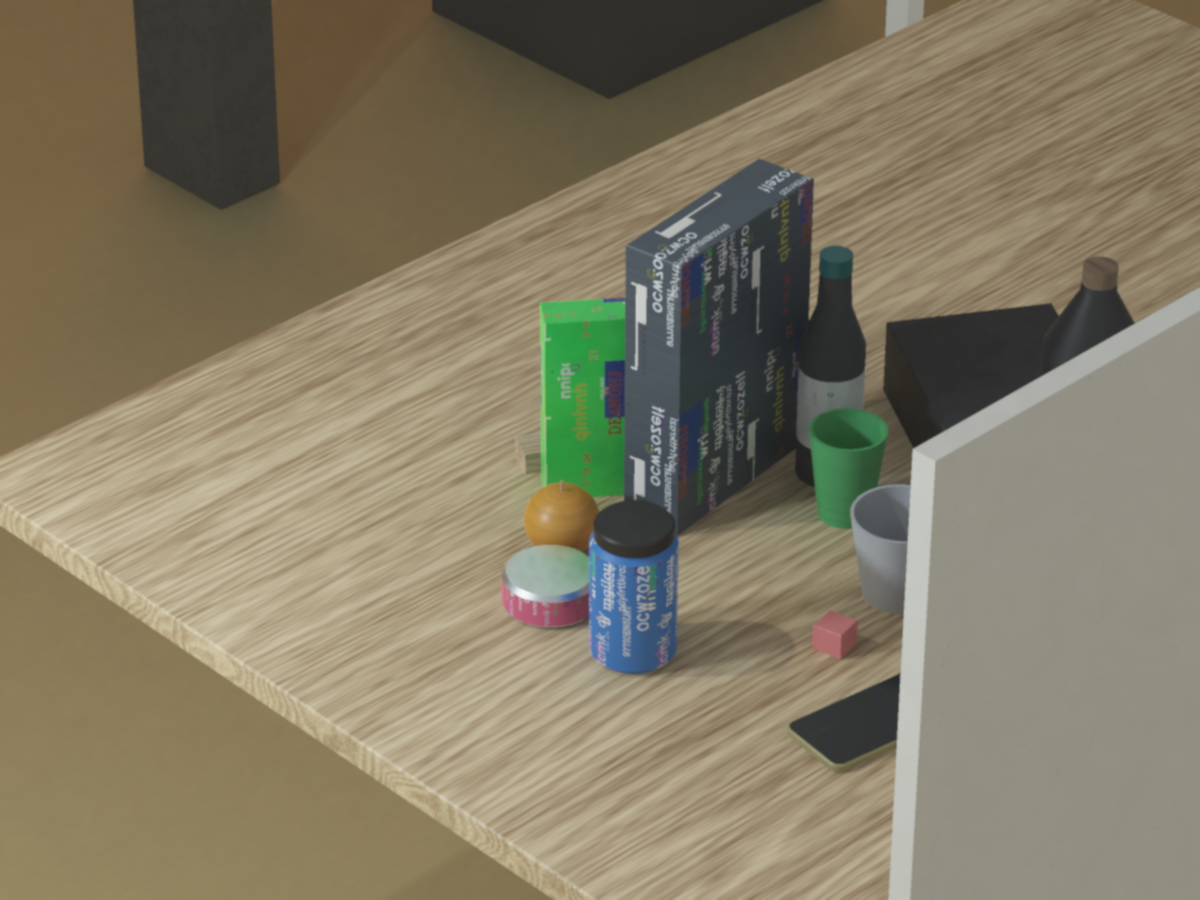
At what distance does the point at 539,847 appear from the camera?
3248mm

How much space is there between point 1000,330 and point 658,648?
54.3 centimetres

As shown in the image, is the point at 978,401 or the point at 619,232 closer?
the point at 978,401

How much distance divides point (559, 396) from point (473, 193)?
196.0cm

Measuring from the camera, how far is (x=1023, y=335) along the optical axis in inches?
147.87

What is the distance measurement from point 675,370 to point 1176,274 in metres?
0.702

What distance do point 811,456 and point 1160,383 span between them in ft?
2.827

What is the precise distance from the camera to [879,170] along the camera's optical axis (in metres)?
4.170

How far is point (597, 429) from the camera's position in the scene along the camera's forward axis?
362.6 cm

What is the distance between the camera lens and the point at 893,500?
353.6 centimetres

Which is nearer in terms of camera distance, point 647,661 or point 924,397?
point 647,661

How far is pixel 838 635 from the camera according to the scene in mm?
3448

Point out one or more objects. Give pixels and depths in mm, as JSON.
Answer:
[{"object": "box", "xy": [583, 394], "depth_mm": 3604}]

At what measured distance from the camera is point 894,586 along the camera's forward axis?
11.464 feet

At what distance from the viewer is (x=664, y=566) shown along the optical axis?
3.386m

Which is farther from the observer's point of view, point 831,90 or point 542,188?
point 542,188

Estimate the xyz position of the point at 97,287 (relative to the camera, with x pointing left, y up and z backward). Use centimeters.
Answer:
(66.3, 21.4, -532.3)

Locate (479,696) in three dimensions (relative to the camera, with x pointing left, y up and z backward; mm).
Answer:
(102, -209, -3416)
